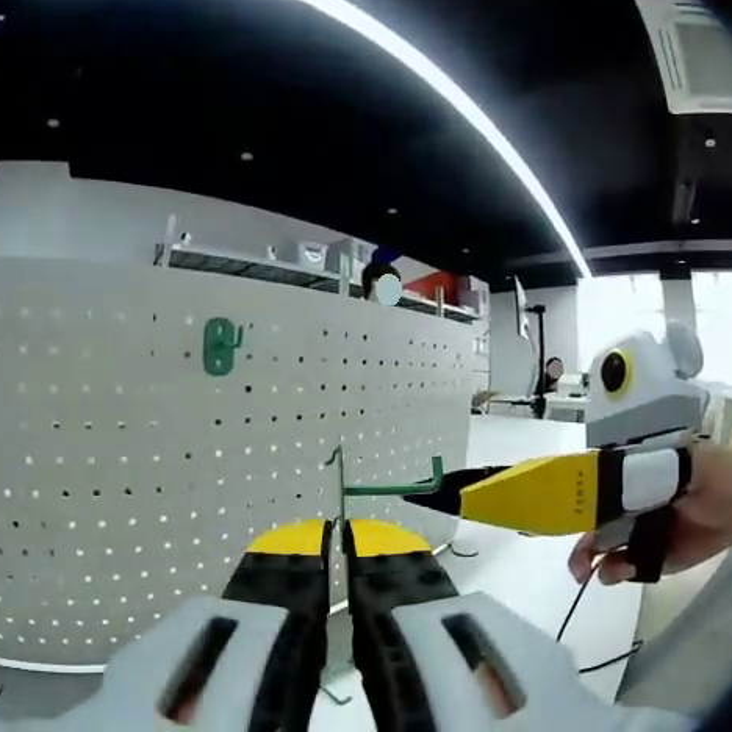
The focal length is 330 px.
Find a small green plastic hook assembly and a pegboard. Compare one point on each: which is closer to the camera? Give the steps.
Small green plastic hook assembly: pixel (222, 340), depth ≈ 24.9 cm
Pegboard: pixel (86, 482), depth ≈ 17.9 cm
Depths: 17.9 < 24.9
Answer: pegboard
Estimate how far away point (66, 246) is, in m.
1.818
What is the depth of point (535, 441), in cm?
117.7
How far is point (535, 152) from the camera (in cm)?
211.2
